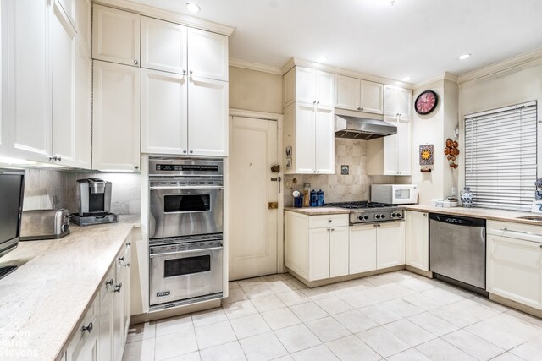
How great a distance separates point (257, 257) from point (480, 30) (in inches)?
141

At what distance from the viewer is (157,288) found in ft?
7.75

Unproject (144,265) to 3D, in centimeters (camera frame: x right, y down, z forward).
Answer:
(-115, 78, 232)

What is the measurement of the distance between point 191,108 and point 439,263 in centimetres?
348

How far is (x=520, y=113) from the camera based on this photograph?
3168 mm

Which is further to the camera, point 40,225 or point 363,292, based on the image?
point 363,292

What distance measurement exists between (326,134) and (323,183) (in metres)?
0.78

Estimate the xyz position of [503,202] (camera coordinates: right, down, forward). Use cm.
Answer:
(301, 29, 331)

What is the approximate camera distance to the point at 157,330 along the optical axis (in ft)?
7.38

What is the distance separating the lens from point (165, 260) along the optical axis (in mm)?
2391

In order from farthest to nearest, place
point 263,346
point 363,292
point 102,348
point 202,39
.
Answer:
point 363,292 → point 202,39 → point 263,346 → point 102,348

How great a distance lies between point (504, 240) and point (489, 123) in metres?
1.70

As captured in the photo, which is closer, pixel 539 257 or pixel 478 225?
pixel 539 257

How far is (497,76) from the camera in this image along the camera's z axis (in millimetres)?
3338

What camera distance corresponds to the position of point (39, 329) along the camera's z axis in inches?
27.6

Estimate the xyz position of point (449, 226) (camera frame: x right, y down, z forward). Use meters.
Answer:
(2.18, 0.57, 3.12)

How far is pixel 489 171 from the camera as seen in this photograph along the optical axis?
3451 millimetres

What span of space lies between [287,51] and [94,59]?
2.00 meters

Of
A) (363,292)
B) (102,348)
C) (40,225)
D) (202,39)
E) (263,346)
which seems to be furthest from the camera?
(363,292)

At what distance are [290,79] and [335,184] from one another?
1686mm

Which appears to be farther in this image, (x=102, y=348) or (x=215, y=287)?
(x=215, y=287)

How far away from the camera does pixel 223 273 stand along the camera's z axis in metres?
2.62

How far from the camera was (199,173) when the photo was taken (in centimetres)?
249
